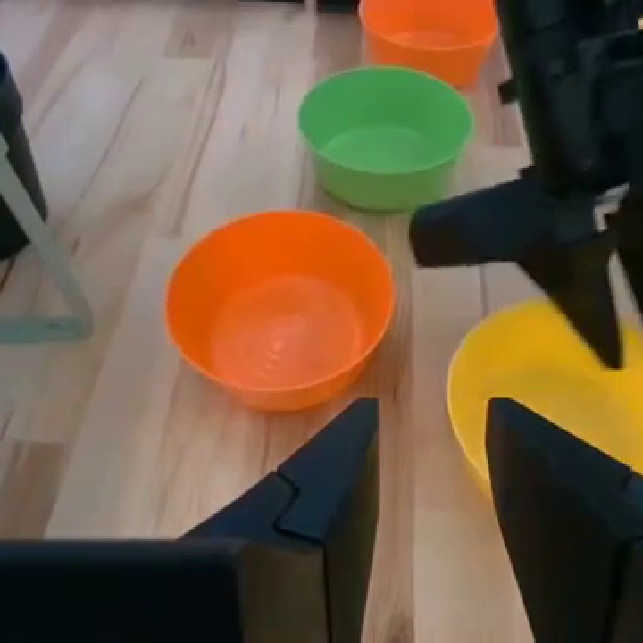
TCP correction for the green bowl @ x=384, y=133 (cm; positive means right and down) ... [-1.1, -4.4]
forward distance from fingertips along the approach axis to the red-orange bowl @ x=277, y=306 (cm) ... 24.3
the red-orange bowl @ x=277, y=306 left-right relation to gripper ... left
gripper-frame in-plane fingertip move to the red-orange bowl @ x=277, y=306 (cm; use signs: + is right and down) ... [-7.7, 5.4]
